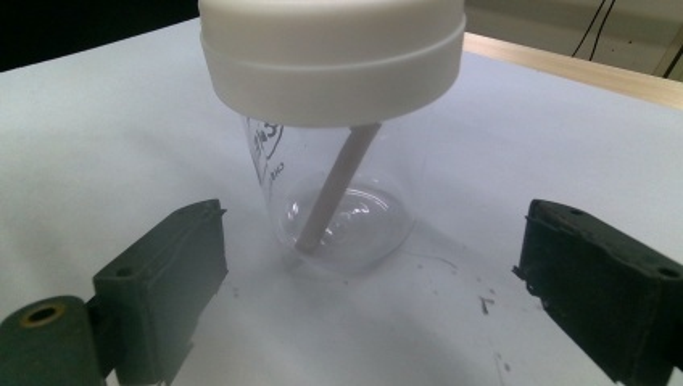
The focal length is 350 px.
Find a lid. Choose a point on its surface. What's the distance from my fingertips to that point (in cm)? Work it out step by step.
Where the fingertips would meet: at (368, 213), depth ≈ 11.2 cm
Lid: at (322, 63), depth ≈ 8.1 cm
Ahead = object depth − fingertip depth = 8.1 − 11.2 = -3.1 cm
Right of the fingertips ≈ -1.3 cm
Down from the fingertips ≈ -3.6 cm
Straight-line distance = √(ahead² + right² + down²) = √((-3.1)² + (-1.3)² + (-3.6)²) = 4.9 cm
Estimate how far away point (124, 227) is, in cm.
18.9
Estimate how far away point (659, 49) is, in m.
1.055
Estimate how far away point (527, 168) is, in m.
0.205
